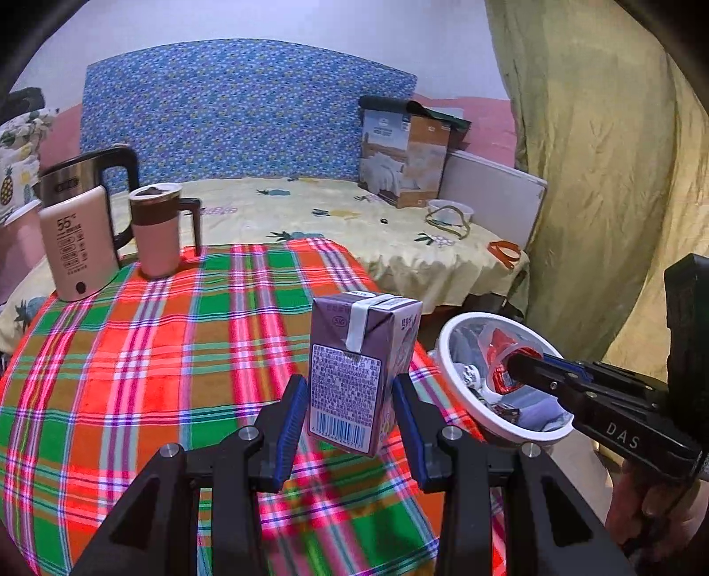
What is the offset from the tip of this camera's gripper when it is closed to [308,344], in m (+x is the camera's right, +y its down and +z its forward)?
(-0.048, 0.002, 0.164)

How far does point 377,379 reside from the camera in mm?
104

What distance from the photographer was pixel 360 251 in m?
0.702

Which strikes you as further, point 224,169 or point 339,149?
point 339,149

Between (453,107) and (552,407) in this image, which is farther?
(453,107)

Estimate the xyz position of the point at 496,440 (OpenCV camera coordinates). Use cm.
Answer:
(15.7, 14.2, 24.5)

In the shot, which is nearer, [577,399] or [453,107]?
[577,399]

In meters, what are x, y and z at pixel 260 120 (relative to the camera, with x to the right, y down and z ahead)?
(-0.469, -0.974, 1.094)

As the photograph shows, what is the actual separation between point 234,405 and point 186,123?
141.3cm

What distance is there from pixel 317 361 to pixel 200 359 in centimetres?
19.5

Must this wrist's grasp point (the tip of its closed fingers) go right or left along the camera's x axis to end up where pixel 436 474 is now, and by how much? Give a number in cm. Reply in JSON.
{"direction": "right", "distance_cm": 2.3}

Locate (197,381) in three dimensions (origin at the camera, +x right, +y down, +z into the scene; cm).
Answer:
(-14.7, 6.7, 22.5)

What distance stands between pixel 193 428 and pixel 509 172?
140.9 centimetres

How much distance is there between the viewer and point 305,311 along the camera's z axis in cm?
34.3

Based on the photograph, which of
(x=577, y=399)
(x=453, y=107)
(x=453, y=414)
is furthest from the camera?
(x=453, y=107)

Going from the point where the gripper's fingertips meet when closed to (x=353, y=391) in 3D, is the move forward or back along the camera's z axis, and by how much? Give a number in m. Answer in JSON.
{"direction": "back", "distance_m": 0.022}

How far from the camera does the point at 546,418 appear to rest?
300mm

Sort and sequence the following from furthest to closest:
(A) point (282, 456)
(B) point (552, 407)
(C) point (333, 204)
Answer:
(C) point (333, 204) → (B) point (552, 407) → (A) point (282, 456)

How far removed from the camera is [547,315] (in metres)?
0.917

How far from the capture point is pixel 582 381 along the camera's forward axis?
4.07 inches

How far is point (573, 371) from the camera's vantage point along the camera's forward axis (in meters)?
0.119

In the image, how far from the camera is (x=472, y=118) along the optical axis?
1139 millimetres

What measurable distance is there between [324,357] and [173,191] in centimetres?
36.0

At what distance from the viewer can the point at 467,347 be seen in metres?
0.422

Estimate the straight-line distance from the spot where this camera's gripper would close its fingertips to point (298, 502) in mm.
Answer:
113

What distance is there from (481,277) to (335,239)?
0.533 metres

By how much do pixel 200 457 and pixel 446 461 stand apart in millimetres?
74
